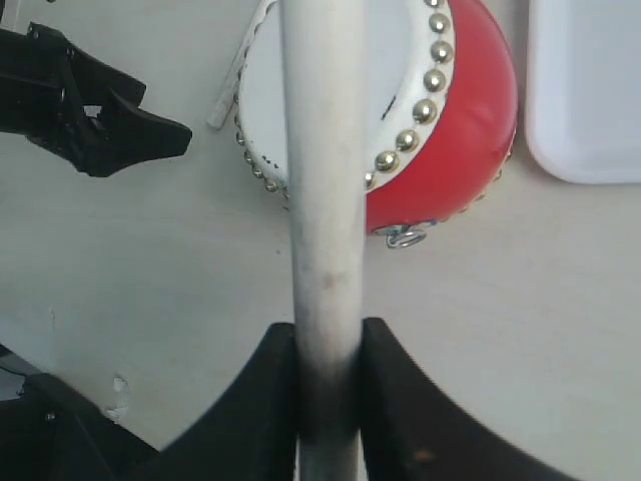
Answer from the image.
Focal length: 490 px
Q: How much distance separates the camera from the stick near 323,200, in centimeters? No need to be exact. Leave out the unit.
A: 8
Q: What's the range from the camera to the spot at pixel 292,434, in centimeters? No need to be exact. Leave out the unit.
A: 10
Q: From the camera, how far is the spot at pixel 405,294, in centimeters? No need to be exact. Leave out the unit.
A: 30
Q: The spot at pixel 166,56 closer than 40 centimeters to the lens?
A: No.
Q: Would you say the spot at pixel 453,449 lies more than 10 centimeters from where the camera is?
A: No.
